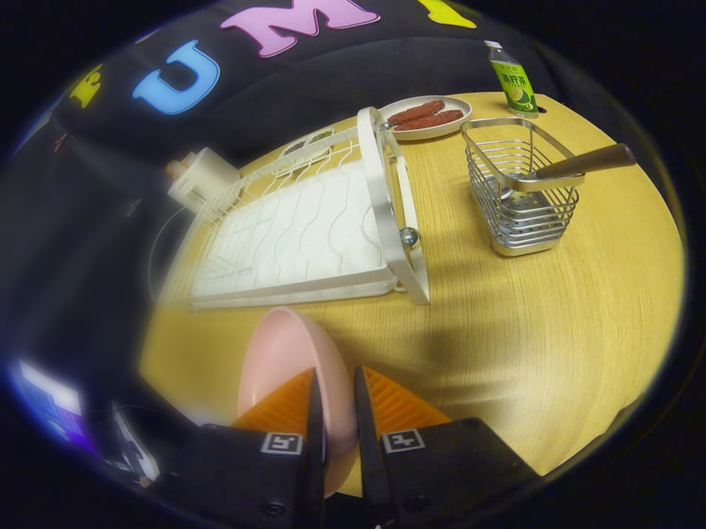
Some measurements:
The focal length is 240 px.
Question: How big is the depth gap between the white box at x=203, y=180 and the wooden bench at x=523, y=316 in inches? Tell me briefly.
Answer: By about 10.7 inches.

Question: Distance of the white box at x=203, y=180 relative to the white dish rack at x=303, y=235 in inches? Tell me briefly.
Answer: My estimate is 13.1 inches.

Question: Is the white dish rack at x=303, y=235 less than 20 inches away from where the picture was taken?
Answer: Yes

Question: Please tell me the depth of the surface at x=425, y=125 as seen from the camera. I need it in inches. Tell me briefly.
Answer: The surface at x=425, y=125 sits about 13.0 inches away.

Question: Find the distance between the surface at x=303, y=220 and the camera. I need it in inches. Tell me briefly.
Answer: That's 13.5 inches.

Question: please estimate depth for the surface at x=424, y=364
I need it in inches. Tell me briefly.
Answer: The depth is 7.1 inches.

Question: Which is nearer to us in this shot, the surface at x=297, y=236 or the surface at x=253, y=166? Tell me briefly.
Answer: The surface at x=297, y=236, I think.

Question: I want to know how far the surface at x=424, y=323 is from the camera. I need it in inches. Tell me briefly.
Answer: Roughly 8.0 inches from the viewpoint.

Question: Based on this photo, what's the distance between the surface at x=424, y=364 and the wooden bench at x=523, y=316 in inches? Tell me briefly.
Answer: That's roughly 3.9 inches.

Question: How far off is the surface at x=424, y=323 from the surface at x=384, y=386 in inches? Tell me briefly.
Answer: About 4.1 inches, straight-line.

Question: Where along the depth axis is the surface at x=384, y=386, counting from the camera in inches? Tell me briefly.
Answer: Roughly 4.4 inches.

